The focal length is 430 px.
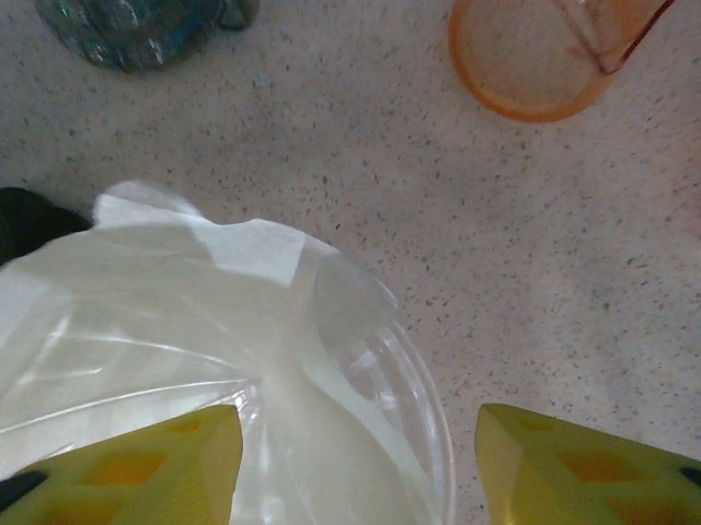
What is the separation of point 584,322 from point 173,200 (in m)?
0.26

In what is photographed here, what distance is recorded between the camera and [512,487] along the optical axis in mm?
74

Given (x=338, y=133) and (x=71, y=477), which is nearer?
(x=71, y=477)

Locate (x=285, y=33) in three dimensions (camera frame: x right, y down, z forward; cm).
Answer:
(-4.1, -14.4, 26.2)

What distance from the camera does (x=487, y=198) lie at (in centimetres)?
26.3

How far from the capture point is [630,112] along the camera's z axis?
0.27 meters

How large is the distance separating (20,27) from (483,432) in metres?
0.34

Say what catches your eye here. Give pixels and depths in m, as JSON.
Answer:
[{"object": "orange translucent cup", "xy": [531, 55], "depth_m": 0.266}]

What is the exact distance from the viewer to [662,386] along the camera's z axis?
10.32 inches

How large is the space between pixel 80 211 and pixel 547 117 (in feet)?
0.94

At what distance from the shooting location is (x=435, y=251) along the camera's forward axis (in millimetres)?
261

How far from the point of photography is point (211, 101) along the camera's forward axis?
0.26 m

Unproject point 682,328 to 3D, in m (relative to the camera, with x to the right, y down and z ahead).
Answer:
(0.205, 0.038, 0.263)

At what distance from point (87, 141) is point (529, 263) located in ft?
0.92

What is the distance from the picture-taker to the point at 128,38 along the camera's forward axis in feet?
0.74

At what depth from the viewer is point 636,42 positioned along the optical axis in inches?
10.38

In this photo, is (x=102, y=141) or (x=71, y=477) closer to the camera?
(x=71, y=477)
